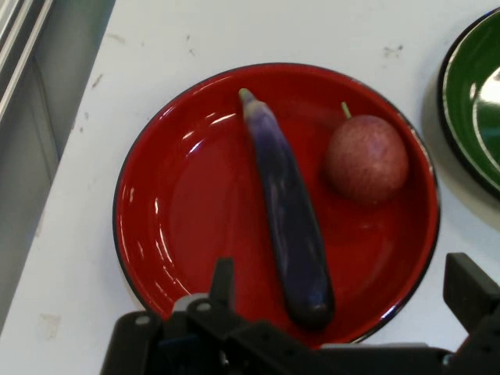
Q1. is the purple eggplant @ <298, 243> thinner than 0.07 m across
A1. yes

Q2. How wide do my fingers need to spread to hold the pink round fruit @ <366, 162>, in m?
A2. around 0.063 m

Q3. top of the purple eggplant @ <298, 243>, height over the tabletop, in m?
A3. around 0.041 m

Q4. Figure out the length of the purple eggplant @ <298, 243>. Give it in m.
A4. around 0.177 m

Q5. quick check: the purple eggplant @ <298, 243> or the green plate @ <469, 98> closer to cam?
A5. the purple eggplant

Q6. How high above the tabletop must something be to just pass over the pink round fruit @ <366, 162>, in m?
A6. around 0.061 m

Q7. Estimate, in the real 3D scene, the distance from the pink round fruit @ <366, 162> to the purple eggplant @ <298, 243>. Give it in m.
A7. around 0.075 m

